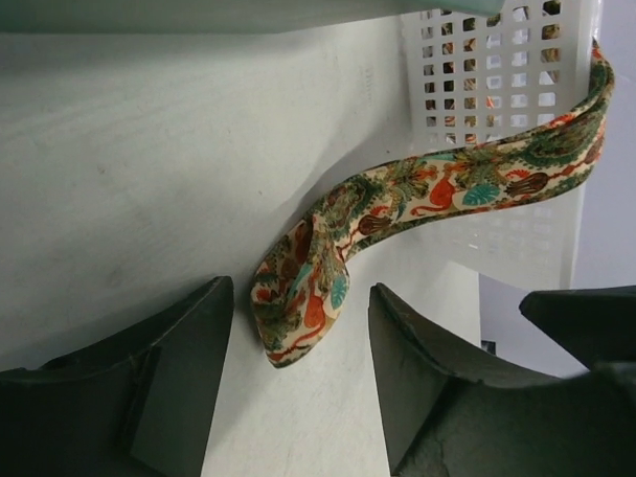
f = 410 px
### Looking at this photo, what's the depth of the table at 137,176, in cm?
12.2cm

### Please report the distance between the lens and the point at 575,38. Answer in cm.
19.9cm

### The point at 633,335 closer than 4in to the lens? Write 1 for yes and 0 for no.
0

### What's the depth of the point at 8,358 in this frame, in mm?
97mm

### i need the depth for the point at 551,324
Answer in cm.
21.5cm

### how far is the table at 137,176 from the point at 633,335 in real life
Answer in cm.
24.2cm

